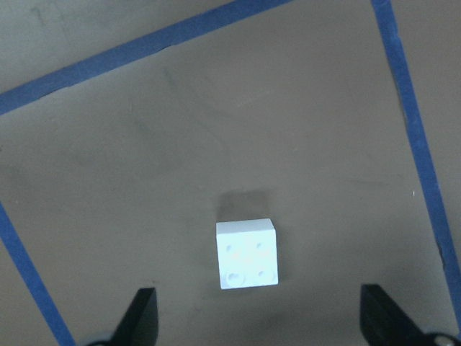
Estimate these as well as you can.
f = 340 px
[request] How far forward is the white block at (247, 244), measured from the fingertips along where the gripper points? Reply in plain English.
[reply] That'd be 19mm.
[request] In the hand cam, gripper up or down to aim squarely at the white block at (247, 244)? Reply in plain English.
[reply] Move up in the image.
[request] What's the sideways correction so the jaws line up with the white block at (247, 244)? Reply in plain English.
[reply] Close to 4mm left.
